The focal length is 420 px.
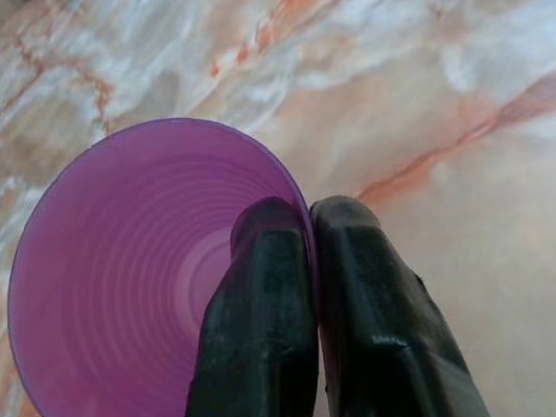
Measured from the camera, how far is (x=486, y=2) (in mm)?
172

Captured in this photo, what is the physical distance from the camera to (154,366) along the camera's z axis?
126mm

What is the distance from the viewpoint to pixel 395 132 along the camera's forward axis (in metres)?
0.16

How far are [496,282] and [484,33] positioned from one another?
10.2 cm

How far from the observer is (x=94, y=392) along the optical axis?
4.00 inches

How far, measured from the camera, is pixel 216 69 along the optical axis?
0.25 meters

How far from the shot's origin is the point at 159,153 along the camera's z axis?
116mm

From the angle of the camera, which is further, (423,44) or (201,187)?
(423,44)

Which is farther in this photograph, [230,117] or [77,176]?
[230,117]

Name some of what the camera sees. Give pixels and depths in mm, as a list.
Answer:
- cup (134, 273): 137 mm

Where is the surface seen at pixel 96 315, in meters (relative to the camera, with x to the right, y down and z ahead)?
(-0.053, 0.031, 0.120)

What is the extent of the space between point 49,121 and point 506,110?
344 millimetres

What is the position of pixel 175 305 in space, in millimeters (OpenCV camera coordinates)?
(-37, 35, 148)

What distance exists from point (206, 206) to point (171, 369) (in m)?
0.05

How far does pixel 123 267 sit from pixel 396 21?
161 mm

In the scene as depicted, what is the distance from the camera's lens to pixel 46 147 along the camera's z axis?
32.4 centimetres

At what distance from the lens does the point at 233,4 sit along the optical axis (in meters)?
0.28

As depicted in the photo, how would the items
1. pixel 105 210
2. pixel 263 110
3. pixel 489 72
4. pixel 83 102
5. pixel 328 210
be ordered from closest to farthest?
1. pixel 328 210
2. pixel 105 210
3. pixel 489 72
4. pixel 263 110
5. pixel 83 102
